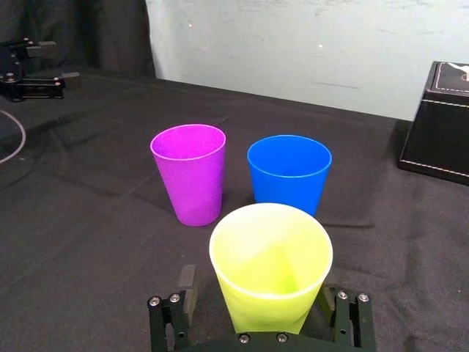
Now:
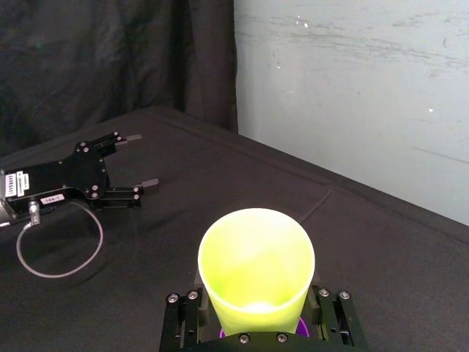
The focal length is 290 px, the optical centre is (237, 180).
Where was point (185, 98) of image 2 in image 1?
[99, 60]
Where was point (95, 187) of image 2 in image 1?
[10, 74]
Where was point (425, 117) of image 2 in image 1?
[317, 53]
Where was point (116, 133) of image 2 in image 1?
[26, 39]
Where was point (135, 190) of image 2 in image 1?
[56, 79]
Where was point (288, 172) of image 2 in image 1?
[206, 96]
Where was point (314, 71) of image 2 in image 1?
[222, 24]
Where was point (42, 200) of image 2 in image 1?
out of view
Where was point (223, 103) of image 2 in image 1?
[140, 60]
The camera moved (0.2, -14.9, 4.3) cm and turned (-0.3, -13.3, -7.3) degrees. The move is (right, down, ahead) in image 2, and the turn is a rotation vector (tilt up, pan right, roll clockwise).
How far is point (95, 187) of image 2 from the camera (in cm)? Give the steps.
Match in image 1: (10, 74)
Lens distortion: small
With the camera's turn undone = (10, 74) rotated by (0.3, 13.3, 7.3) degrees = (115, 66)
Parallax in y = 66 - 187 = -121 px
Pixels from centre = 66 - 180 = -114 px
Depth = (focal length · move down - pixels from centre · move ahead) / parallax = (290 · (-14.9) - (-114) · 4.3) / (-121) = (-4321 - (-490.2)) / (-121) = -3830.8 / (-121) = 31.7 cm
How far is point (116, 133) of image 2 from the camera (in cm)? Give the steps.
Match in image 1: (26, 39)
Lens distortion: small
With the camera's turn undone = (26, 39) rotated by (0.3, 13.3, 7.3) degrees = (131, 35)
Parallax in y = 35 - 133 = -98 px
Pixels from centre = 35 - 180 = -145 px
Depth = (focal length · move down - pixels from centre · move ahead) / parallax = (290 · (-14.9) - (-145) · 4.3) / (-98) = (-4321 - (-623.5)) / (-98) = -3697.5 / (-98) = 37.7 cm
